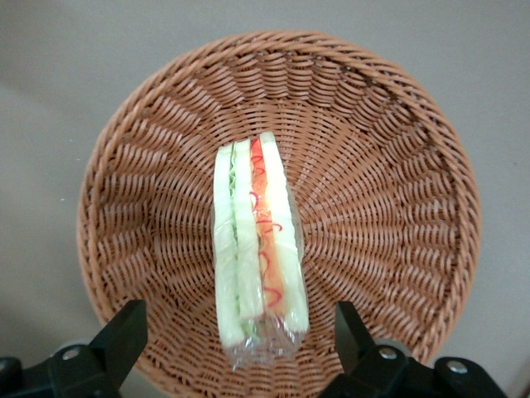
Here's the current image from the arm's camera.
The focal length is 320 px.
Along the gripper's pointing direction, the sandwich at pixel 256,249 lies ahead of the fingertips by 18 mm.
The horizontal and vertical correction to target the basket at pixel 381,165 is 108 mm right and 66 mm up.
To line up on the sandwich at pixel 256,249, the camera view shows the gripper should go up.
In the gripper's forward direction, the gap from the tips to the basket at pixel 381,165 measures 116 mm.
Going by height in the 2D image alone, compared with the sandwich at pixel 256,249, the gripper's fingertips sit lower.
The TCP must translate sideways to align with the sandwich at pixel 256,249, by 6 mm right.
